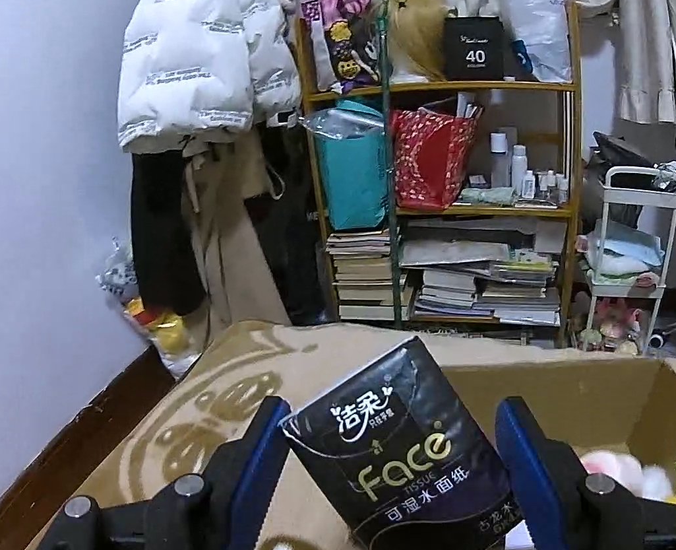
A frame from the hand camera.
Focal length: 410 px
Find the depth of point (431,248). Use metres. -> Close to 1.098 metres.
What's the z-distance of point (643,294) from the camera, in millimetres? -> Roughly 748 millimetres from the viewpoint.
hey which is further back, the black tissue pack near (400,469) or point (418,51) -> point (418,51)
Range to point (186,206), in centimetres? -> Its depth is about 100.1 centimetres.
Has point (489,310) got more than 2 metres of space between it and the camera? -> nope
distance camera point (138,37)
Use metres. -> About 0.691 metres from the camera.
